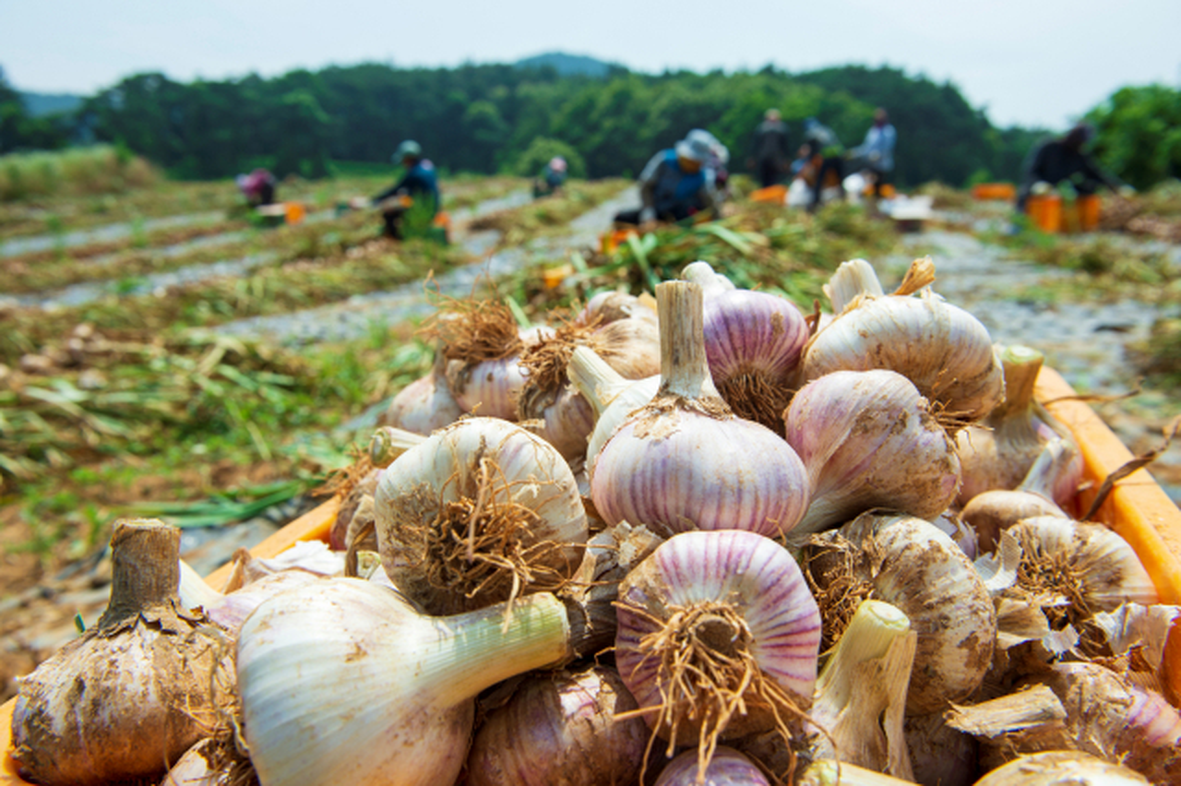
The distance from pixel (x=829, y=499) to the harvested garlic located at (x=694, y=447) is 45 millimeters.
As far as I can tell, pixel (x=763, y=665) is 186 millimeters from the camera.
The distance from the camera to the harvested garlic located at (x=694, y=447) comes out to 197 millimeters.
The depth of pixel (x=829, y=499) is 211 millimeters.
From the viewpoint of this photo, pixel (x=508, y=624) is 190 millimeters away.
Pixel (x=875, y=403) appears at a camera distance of 206 millimeters.
